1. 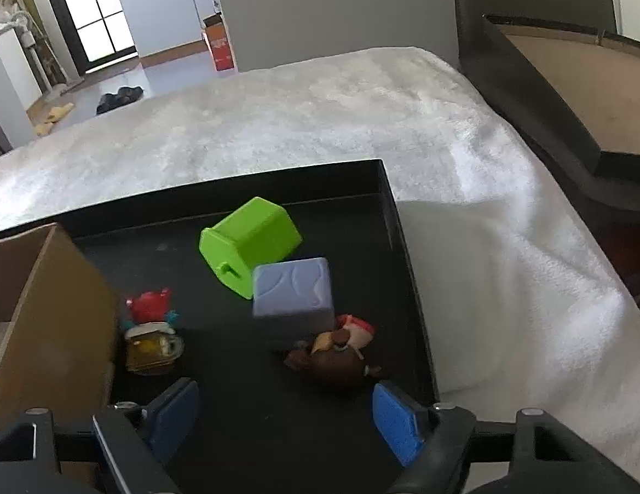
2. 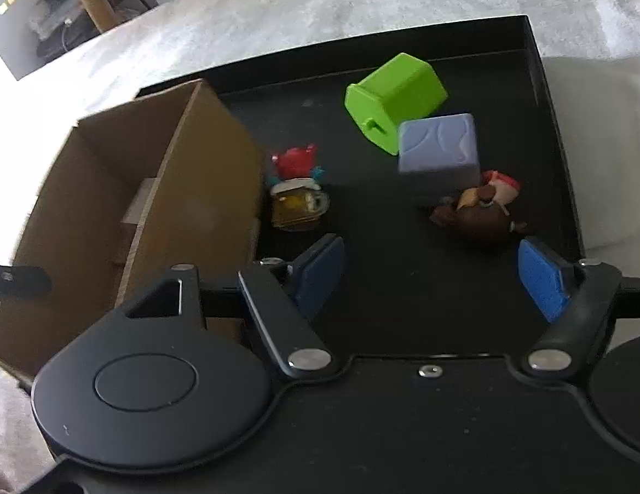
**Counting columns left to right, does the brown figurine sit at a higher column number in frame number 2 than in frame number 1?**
yes

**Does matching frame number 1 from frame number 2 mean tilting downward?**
no

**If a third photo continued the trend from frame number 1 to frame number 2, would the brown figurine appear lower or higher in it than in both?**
higher

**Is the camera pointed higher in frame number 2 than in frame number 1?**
no

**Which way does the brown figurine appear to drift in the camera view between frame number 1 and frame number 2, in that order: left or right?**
right

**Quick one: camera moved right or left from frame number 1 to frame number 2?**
left

